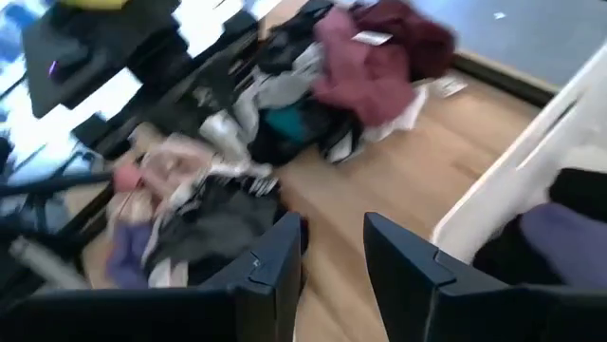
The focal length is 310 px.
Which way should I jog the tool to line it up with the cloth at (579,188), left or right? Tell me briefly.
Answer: Should be right.
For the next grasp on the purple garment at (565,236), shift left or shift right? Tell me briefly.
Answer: Right, as far as I can tell.
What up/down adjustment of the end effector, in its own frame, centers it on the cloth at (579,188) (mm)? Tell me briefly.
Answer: The gripper should go 89 mm down.
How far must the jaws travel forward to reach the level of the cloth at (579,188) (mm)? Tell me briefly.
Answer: The cloth at (579,188) is 231 mm ahead.
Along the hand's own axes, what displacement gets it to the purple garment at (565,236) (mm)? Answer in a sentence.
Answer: It's 255 mm to the right, 119 mm down and 177 mm forward.
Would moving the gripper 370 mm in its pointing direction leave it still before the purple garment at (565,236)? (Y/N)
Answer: N
